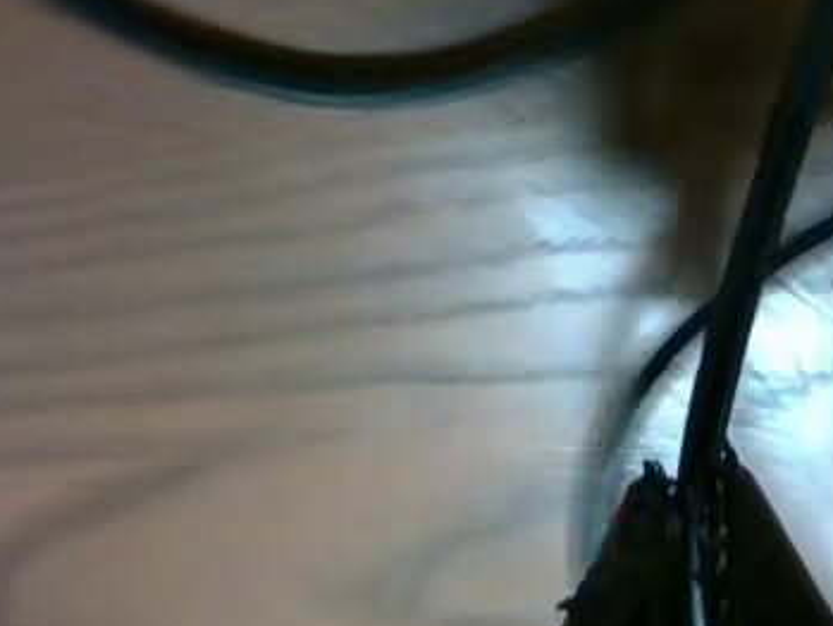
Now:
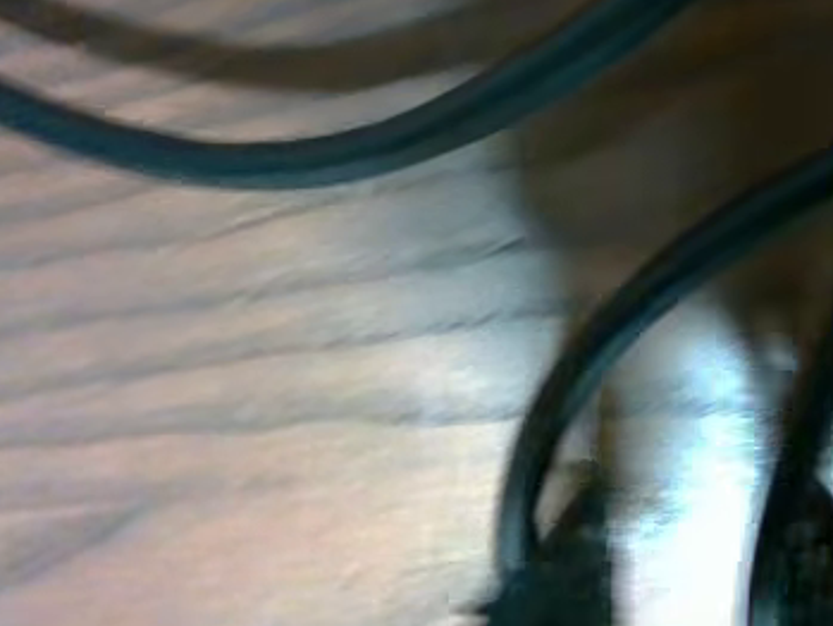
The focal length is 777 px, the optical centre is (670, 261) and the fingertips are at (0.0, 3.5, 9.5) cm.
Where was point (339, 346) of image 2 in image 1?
[407, 322]
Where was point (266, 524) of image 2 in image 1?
[325, 469]
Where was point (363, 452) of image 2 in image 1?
[419, 408]
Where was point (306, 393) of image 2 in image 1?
[375, 360]
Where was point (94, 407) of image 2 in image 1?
[185, 372]
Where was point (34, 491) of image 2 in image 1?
[117, 444]
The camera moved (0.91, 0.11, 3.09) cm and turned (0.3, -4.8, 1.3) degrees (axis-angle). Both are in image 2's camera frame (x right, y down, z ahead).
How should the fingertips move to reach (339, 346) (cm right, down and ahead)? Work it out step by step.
Match in image 1: (407, 322)
Lens distortion: small
Without the rotation = (407, 322) rotated by (-0.3, 4.8, -1.3) degrees = (479, 330)
Disparity in x = 479 − 339 = 140 px
Pixels from centre = 479 − 670 = -191 px
Depth = (focal length × move right − pixels from centre × move ahead) ÷ disparity = (777 × 0.91 − (-191) × 3.09) ÷ 140 = (707.07 − (-590.19)) ÷ 140 = 1297.26 ÷ 140 = 9.3 cm
Right of the camera = (x − centre x) × depth ÷ focal length = (339 − 670) × 9.3 ÷ 777 = -4.0 cm
Down from the camera = (y − centre y) × depth ÷ focal length = (346 − 261) × 9.3 ÷ 777 = 1.0 cm
Offset = (right, down, depth) − fingertips = (-4.0, 1.0, 9.3) − (0.0, 3.5, 9.5) = (-4.0, -2.5, -0.2) cm
Would closing now pinch that exact spot? no
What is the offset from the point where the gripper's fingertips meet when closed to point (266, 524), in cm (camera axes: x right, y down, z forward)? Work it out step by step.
Match in image 1: (325, 469)
Lens distortion: small
Without the rotation = (325, 469) rotated by (-0.3, 4.8, -1.3) degrees = (405, 473)
Disparity in x = 405 − 266 = 139 px
Pixels from centre = 405 − 670 = -265 px
Depth = (focal length × move right − pixels from centre × move ahead) ÷ disparity = (777 × 0.91 − (-265) × 3.09) ÷ 139 = (707.07 − (-818.85)) ÷ 139 = 1525.92 ÷ 139 = 11.0 cm
Right of the camera = (x − centre x) × depth ÷ focal length = (266 − 670) × 11.0 ÷ 777 = -5.7 cm
Down from the camera = (y − centre y) × depth ÷ focal length = (524 − 261) × 11.0 ÷ 777 = 3.7 cm
Offset = (right, down, depth) − fingertips = (-5.7, 3.7, 11.0) − (0.0, 3.5, 9.5) = (-5.7, 0.2, 1.5) cm
Would closing now pinch that exact spot? no
